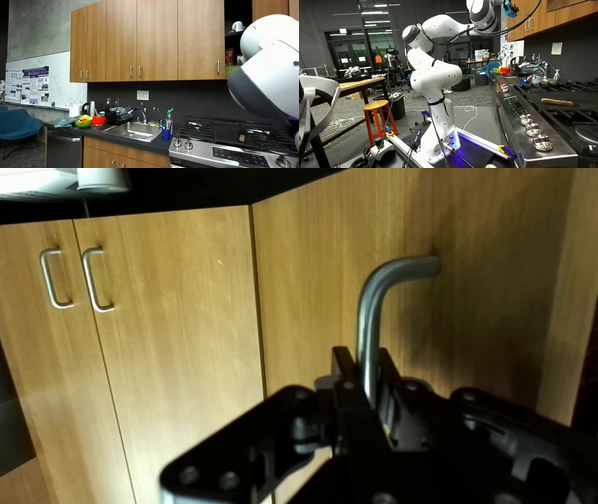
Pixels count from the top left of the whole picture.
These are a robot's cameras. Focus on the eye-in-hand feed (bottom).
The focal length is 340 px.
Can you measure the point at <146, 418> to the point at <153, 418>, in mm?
21

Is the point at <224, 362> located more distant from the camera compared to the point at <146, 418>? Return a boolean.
false

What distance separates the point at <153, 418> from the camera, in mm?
620

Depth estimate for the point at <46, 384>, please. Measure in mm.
732

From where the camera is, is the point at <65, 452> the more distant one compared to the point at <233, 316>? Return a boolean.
true

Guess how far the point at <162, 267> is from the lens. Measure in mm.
514

